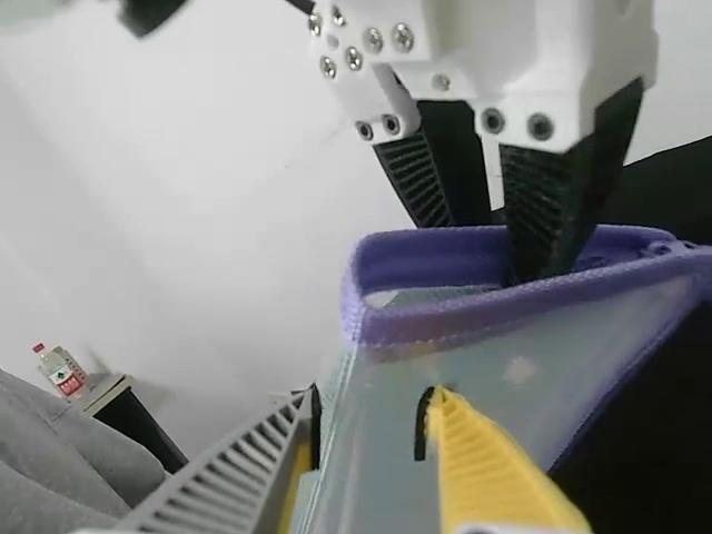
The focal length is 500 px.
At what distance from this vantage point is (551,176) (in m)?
0.112

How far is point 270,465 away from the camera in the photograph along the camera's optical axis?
0.108m

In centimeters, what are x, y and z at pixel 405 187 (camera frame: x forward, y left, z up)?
(15.0, -1.8, 2.2)

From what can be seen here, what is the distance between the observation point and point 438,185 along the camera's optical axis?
0.145 m

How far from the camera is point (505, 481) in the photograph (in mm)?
99

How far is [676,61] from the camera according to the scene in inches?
20.15

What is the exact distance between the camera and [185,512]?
9.3 cm

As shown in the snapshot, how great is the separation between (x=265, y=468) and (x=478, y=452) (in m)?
0.046

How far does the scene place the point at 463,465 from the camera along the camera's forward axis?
0.109 metres

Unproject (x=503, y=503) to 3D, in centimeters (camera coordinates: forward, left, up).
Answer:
(9.5, -3.0, -4.5)

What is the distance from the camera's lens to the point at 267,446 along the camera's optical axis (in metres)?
0.113

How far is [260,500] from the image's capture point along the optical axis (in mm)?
98

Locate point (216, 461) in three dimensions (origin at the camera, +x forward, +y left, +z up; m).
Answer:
(0.107, 0.027, -0.042)
